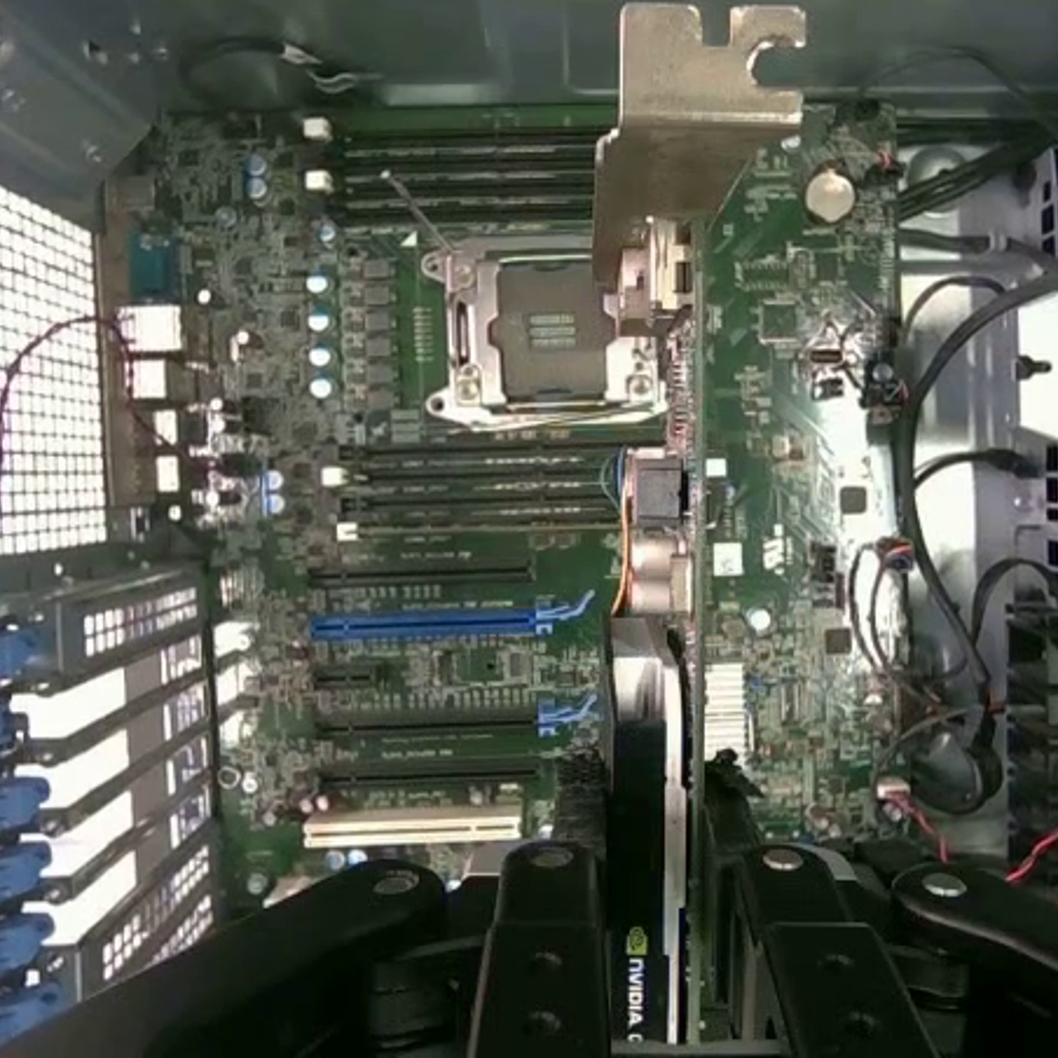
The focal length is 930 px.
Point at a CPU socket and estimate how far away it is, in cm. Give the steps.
Position in the image: (541, 356)
Opposite edges: (536, 237), (547, 422)
Size in pixels = √((547 - 536)² + (422 - 237)²) = 185 px
Real size ≈ 7.4 cm
Distance = focal length · real size / size in pixels = 930 · 7.4 / 185 = 37.2 cm
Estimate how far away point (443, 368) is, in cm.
37.0
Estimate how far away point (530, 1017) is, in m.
0.07
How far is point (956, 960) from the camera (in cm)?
9.3
